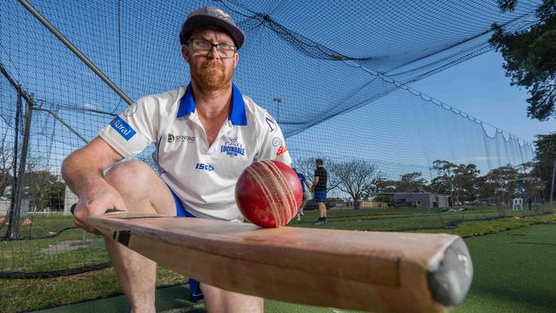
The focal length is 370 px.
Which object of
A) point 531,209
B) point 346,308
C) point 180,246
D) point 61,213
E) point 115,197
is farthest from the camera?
point 531,209

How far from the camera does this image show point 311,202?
50.8 ft

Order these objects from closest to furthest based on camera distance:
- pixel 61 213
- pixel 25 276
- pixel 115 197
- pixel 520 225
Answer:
pixel 115 197
pixel 25 276
pixel 61 213
pixel 520 225

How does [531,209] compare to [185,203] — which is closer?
[185,203]

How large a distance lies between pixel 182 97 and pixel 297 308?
5.29 feet

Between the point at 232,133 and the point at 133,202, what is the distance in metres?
0.71

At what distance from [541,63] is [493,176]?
469cm

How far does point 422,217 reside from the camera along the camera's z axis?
44.7 feet

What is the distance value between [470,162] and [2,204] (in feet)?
49.8

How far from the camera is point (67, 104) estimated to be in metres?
5.77

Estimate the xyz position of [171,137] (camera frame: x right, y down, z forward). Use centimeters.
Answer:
(-64, -12, 222)

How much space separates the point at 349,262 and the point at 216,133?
1.79 meters

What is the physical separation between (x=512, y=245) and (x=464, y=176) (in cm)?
912

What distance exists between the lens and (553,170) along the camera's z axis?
1816 cm

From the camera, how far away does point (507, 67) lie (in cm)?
1797

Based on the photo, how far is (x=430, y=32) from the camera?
25.7 feet

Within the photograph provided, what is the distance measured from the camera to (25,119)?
7.13 meters

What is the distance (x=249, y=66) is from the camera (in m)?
8.74

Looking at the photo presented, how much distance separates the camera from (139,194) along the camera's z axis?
1.92 m

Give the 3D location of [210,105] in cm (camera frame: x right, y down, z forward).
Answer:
(-42, -32, 232)

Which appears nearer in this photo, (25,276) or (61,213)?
(25,276)

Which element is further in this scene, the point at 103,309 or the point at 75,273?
the point at 75,273

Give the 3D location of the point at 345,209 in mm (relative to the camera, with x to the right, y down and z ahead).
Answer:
(2913, 2319, 15945)
